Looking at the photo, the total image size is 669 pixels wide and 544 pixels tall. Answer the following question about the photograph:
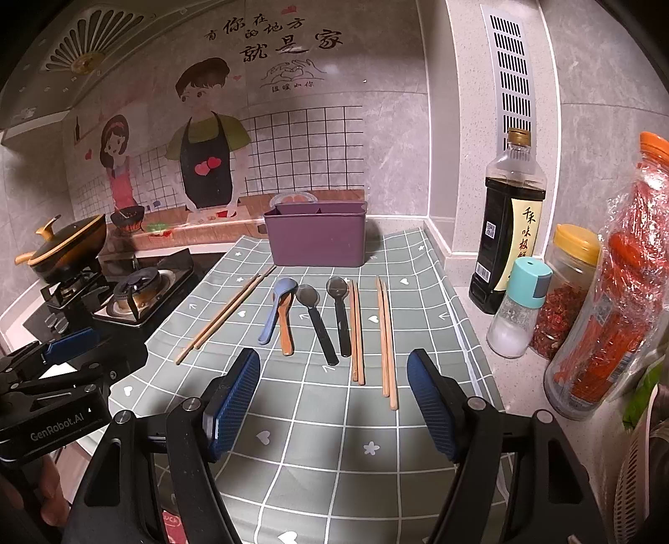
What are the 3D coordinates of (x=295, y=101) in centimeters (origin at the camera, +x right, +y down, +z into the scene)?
(-8.2, -39.6, 45.0)

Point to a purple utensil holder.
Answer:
(318, 234)

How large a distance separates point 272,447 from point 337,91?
60.5cm

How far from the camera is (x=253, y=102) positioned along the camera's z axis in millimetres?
456

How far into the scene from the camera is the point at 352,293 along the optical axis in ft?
1.291

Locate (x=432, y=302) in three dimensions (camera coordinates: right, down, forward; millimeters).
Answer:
(147, 28, 363)

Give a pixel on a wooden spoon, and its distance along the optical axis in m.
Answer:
(285,331), 0.327 m

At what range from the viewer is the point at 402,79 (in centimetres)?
39.7

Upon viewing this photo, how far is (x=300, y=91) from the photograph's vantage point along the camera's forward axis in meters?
0.436

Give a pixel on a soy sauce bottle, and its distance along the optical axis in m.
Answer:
(508, 234), 0.268 m

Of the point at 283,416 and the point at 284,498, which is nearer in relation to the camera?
the point at 284,498

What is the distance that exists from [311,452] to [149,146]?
0.815 meters

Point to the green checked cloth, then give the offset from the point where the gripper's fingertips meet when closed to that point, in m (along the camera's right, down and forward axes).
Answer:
[318,427], offset (-0.015, 0.097, 0.085)

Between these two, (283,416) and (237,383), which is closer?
(237,383)

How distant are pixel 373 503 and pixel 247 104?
2.290 ft

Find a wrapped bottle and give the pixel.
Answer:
[615, 293]

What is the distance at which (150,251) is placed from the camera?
664 millimetres

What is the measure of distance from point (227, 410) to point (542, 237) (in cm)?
50.7

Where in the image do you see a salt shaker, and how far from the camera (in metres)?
(519,310), 0.231 metres

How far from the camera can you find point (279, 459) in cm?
18.4

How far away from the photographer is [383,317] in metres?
0.338

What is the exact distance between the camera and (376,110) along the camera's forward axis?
44.5cm

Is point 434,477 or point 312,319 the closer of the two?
point 434,477
